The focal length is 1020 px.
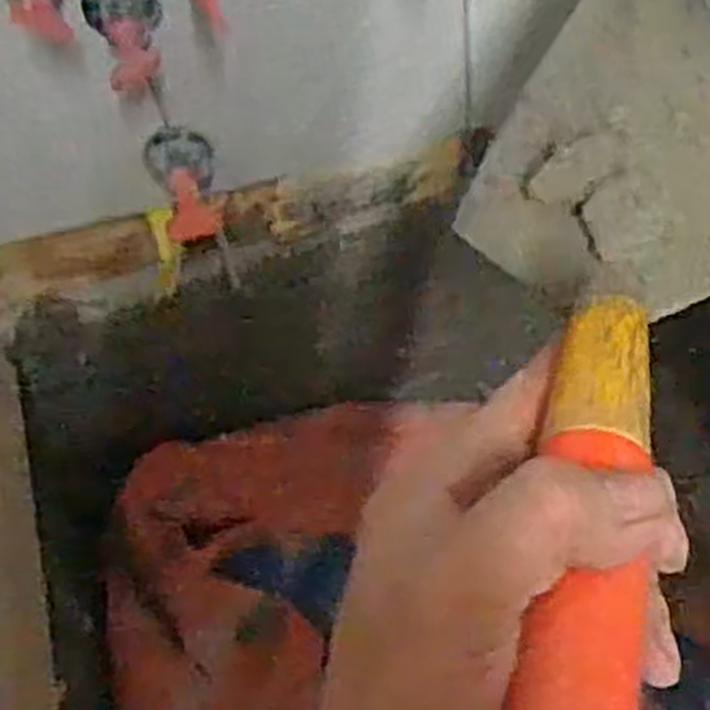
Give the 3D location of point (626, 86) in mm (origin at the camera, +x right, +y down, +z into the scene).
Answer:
(101, -99, 375)

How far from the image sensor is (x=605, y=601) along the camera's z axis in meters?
0.226

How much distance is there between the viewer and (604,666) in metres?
0.221

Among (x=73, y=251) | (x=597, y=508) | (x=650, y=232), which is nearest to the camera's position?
(x=597, y=508)

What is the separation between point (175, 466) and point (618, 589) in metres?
0.495

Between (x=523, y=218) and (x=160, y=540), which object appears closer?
(x=523, y=218)

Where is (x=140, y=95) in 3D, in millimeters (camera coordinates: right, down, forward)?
(-97, -119, 496)

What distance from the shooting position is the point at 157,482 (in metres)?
0.686

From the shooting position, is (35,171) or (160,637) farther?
(160,637)

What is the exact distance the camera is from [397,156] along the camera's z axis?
1.834ft

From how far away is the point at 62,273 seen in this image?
0.592 meters

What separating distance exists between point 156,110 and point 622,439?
32.5 cm

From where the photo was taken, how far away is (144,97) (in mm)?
498

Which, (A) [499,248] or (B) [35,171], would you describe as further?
(B) [35,171]

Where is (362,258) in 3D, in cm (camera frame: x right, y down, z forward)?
(0.6, -6.1, 66.0)

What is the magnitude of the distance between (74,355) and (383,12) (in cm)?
28.8

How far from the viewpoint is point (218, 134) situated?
0.521m

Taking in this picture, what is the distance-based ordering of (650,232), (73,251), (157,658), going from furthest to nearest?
(157,658) > (73,251) > (650,232)

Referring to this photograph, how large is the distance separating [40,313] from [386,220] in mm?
206

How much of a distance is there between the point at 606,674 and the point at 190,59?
0.357 m

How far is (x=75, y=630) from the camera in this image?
66.1 cm

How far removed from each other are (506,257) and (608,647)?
16.8 centimetres

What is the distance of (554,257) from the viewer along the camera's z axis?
1.155ft
